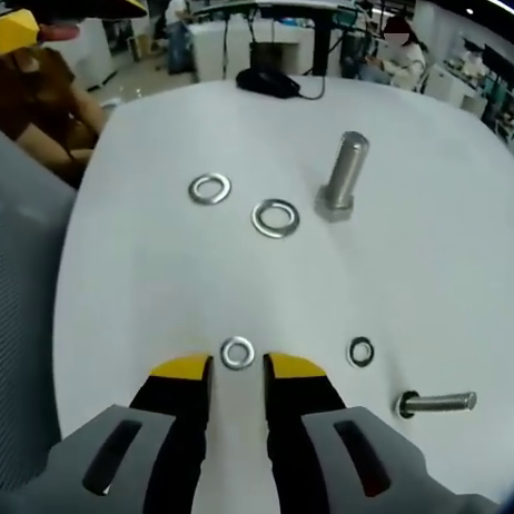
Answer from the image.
distance camera the large steel bolt
[inches]
Answer: 5
Am I right that the small washer is wider than 0.35 inches?
Answer: Yes.
I want to know how far the large steel bolt @ [343, 177] is from the small washer @ [239, 353]. [inches]
Answer: 5
